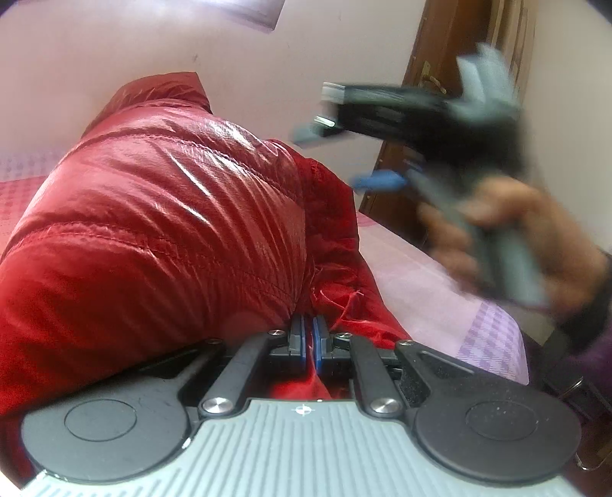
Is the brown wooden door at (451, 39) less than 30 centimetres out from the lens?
Nope.
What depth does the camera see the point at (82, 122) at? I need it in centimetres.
30.3 centimetres.
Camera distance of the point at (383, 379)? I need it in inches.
2.8 inches.
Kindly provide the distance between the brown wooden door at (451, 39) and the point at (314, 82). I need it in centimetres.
68.9 centimetres.
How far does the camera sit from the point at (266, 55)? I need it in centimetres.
42.7 centimetres.
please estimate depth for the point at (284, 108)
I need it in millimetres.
516 millimetres.
